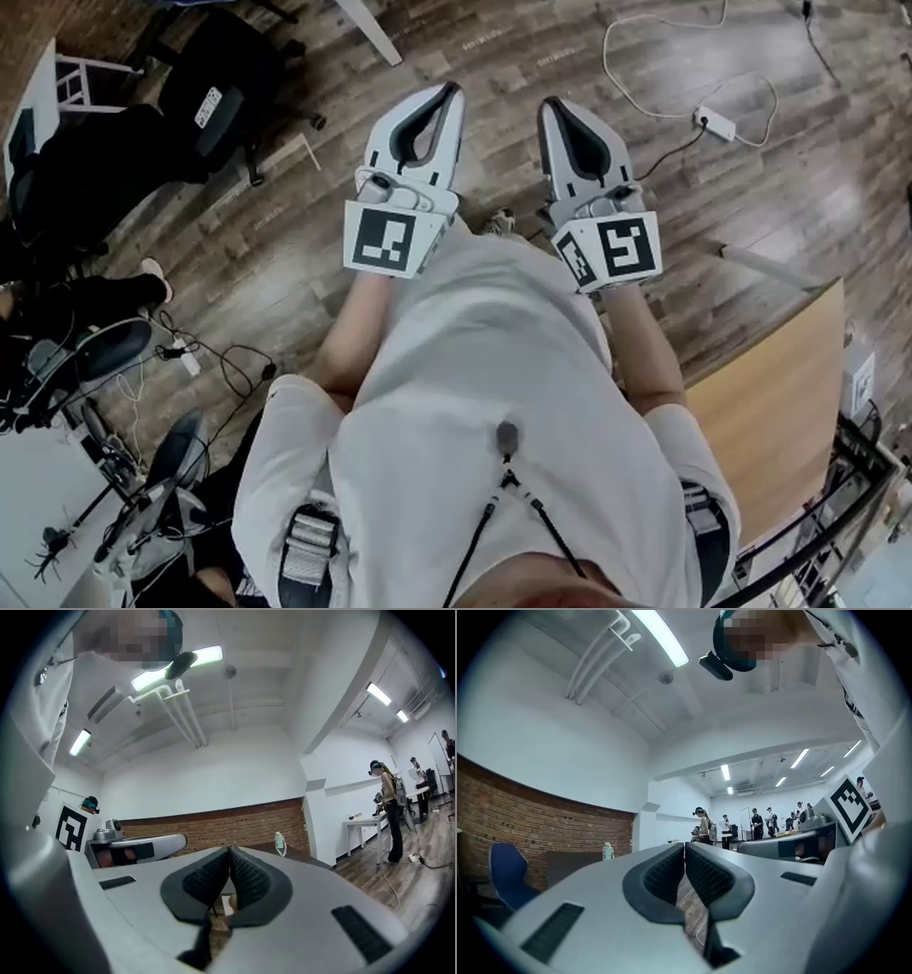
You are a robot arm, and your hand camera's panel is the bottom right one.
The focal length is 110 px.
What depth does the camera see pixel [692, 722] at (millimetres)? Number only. 2131
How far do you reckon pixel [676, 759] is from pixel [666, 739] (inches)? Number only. 28.1
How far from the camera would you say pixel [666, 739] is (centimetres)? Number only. 236.6
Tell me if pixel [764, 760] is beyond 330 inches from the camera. No
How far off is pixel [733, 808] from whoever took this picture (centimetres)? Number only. 573.0
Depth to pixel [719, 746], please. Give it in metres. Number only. 1.667
